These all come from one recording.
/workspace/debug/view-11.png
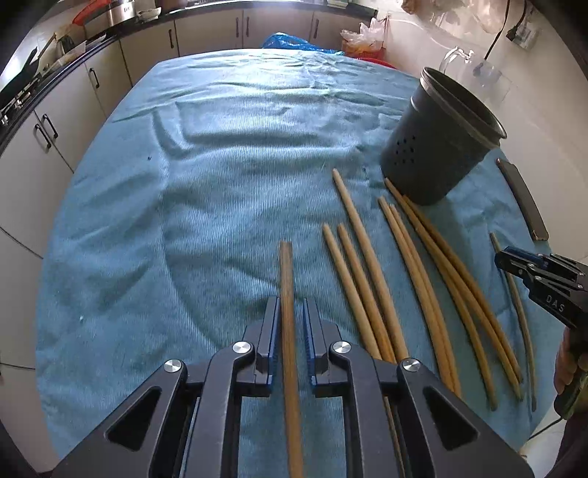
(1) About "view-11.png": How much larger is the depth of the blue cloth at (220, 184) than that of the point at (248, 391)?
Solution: Approx. 10.0 centimetres.
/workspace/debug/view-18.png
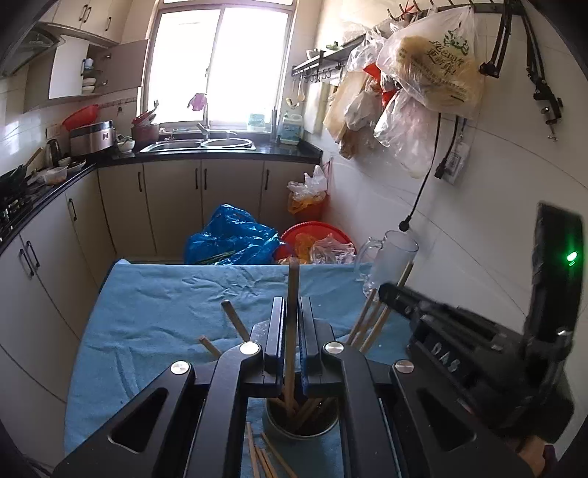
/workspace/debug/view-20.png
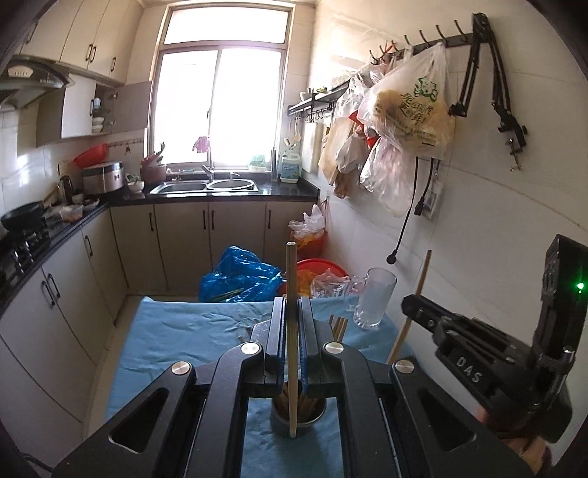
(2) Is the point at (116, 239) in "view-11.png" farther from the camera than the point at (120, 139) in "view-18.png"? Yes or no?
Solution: No.
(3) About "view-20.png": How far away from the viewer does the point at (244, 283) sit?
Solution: Approx. 86.1 centimetres.
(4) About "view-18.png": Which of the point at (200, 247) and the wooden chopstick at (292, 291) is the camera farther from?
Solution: The point at (200, 247).
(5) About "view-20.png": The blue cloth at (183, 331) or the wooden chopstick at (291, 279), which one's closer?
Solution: The wooden chopstick.
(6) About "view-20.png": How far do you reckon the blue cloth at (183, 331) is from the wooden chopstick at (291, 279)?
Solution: Approx. 48.8 centimetres.
